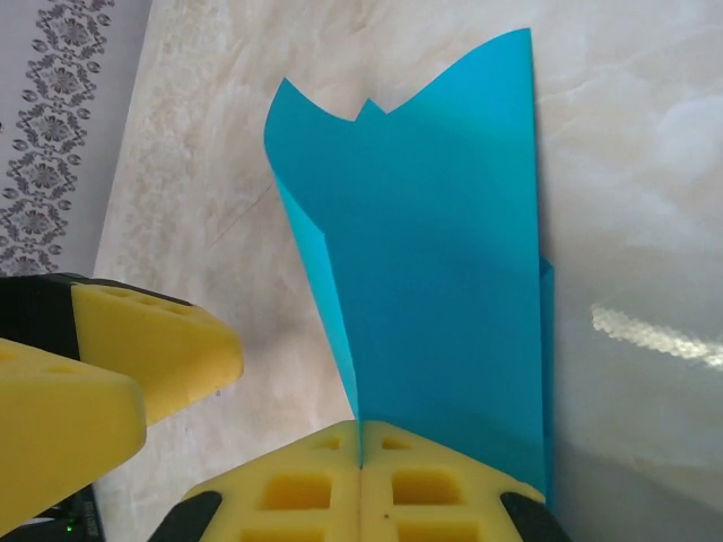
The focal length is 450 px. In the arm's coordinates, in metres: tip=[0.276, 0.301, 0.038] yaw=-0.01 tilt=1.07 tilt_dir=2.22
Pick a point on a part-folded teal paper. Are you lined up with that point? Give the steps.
Part-folded teal paper: at (410, 202)
Going straight down, the gripper lands at: (452, 439)
Gap right in the image ≈ 0.005 m, after correcting for the viewing angle (in raw pixels, the point is left of the landing spot)
Gap up in the image ≈ 0.058 m
Image right, in the arm's axes = (cos(yaw), sin(yaw)) = (cos(-0.01), sin(-0.01)) = (1.000, -0.010)
Image up, in the arm's axes = (-sin(yaw), cos(yaw)) = (0.010, 1.000)
Move = gap right × image right + gap up × image up = 0.005 × (1.000, -0.010) + 0.058 × (0.010, 1.000) = (0.006, 0.058) m
Target = tip + move = (0.276, 0.301) + (0.006, 0.058) = (0.282, 0.359) m
Length of the move = √(0.006² + 0.058²) = 0.058 m
Lined up (within 0.02 m)? 0.058 ≥ 0.02, so no
